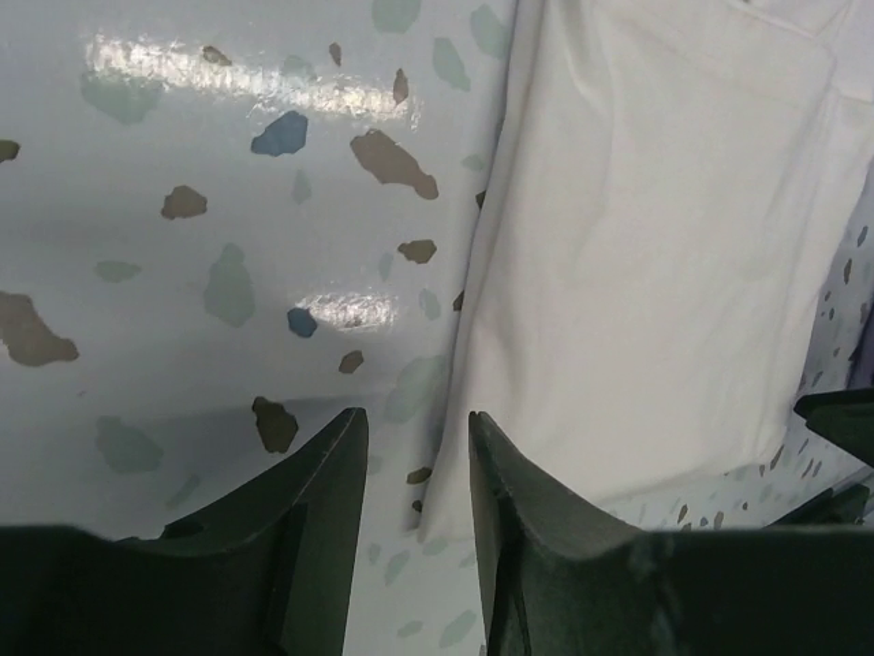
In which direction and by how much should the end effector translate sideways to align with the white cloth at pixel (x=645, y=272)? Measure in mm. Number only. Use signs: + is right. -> +97
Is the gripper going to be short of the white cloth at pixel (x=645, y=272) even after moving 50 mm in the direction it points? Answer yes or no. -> Yes
